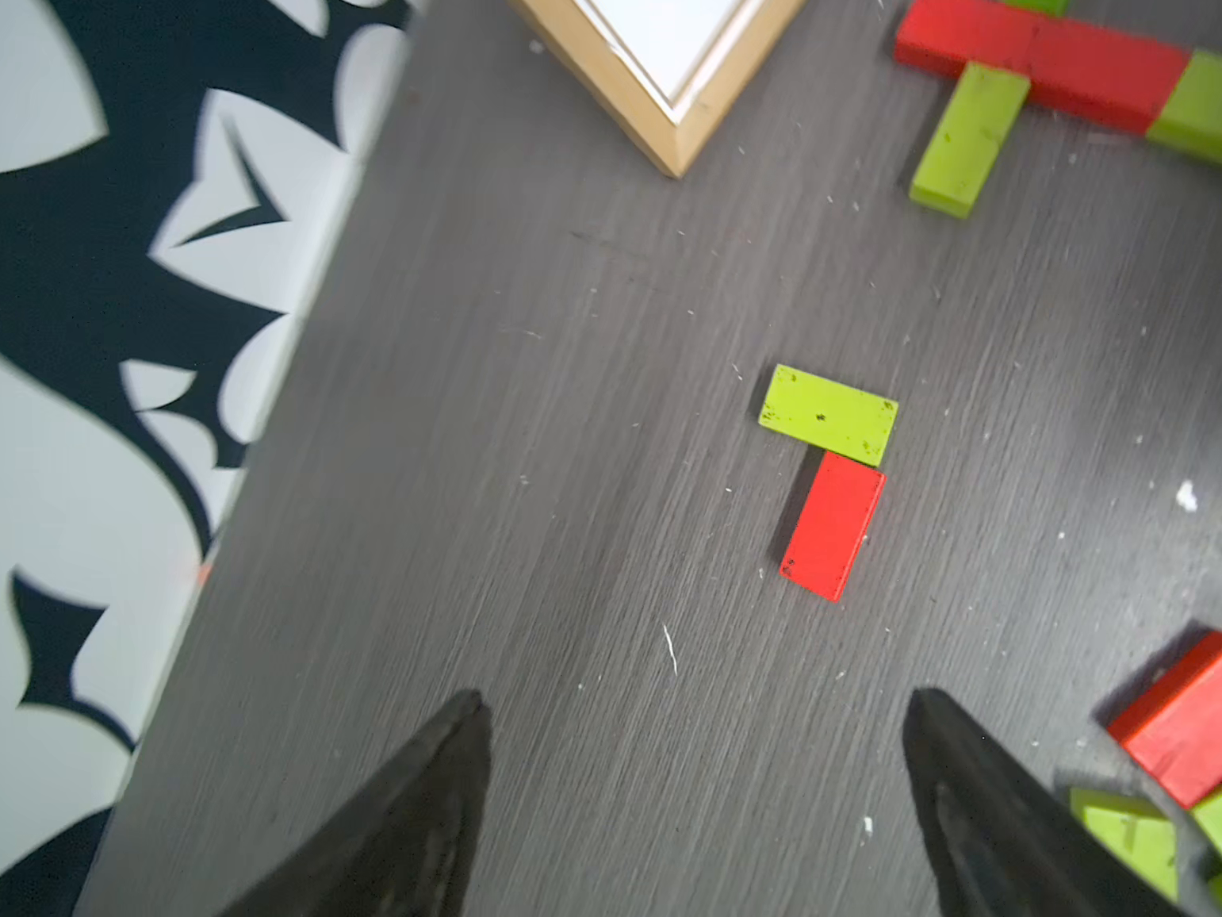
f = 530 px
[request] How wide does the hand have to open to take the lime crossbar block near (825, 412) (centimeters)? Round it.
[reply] Around 3 centimeters
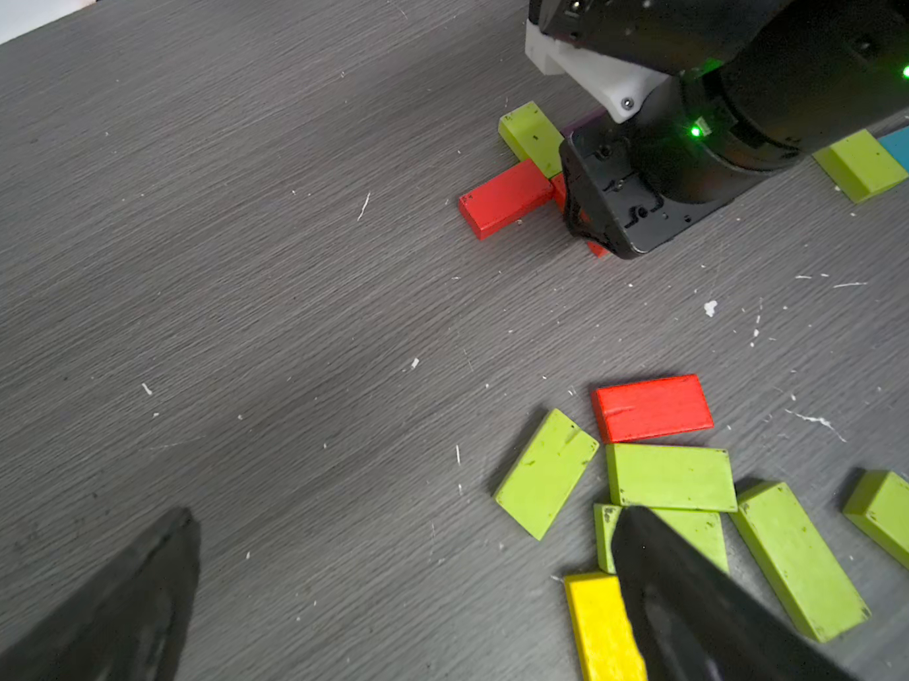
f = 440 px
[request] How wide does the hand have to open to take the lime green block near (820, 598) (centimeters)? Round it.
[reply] Around 3 centimeters
